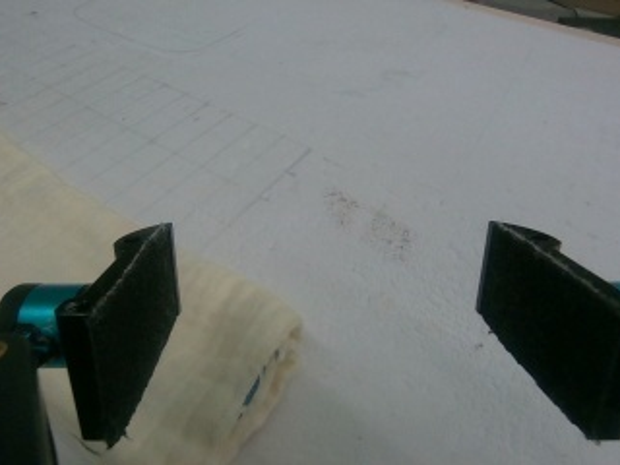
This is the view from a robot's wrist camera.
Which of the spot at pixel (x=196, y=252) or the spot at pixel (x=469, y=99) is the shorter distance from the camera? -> The spot at pixel (x=196, y=252).
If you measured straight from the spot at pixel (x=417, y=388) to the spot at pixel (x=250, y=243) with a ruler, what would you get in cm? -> Roughly 9.1 cm.
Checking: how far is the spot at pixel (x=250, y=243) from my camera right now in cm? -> Roughly 18.9 cm.
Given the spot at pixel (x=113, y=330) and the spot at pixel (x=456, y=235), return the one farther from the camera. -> The spot at pixel (x=456, y=235).
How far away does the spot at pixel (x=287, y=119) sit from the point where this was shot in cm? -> Roughly 25.6 cm.
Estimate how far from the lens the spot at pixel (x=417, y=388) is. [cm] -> Roughly 15.1 cm.
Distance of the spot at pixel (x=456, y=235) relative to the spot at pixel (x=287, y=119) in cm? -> Roughly 12.1 cm.
